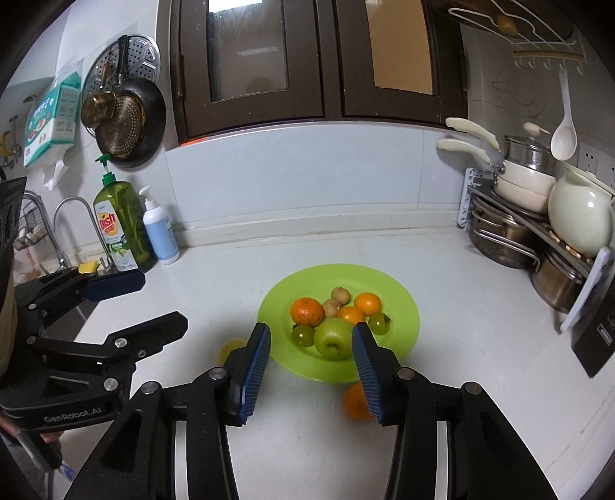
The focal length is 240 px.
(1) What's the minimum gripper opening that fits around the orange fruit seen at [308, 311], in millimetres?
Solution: It measures about 43 millimetres.
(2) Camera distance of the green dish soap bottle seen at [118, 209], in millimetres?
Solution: About 368 millimetres from the camera.
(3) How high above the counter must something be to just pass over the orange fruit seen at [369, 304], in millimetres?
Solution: Its top is 35 millimetres up.
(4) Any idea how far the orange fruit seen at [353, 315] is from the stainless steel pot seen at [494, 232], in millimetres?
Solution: I'd say 361 millimetres.
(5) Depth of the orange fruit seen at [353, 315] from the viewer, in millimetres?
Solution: 293 millimetres, roughly.
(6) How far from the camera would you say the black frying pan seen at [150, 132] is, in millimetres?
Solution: Around 363 millimetres.
